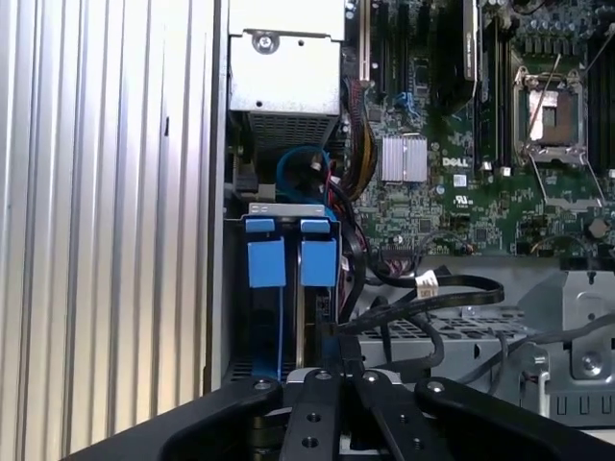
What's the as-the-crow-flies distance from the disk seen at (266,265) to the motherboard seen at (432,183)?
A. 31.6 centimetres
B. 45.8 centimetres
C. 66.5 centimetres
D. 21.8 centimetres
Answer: D
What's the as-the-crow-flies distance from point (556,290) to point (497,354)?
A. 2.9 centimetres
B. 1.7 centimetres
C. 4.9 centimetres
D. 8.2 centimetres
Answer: D
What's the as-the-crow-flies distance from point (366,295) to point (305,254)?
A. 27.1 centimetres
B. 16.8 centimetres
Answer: B
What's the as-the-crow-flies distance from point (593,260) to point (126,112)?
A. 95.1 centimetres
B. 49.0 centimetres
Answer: B
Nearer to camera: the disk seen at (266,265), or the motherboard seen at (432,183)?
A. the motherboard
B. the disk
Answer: B
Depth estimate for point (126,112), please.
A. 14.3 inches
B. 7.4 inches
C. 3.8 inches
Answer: A
